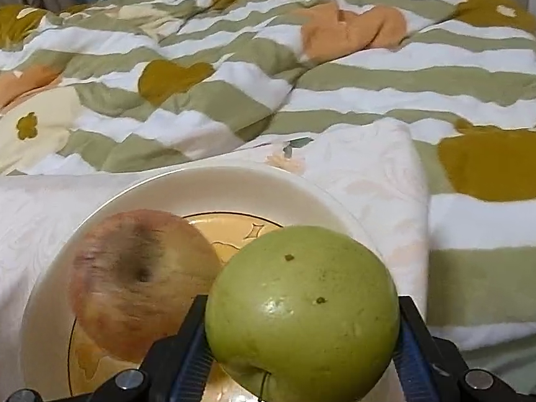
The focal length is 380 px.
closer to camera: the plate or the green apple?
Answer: The green apple.
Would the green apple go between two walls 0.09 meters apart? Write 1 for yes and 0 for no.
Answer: 1
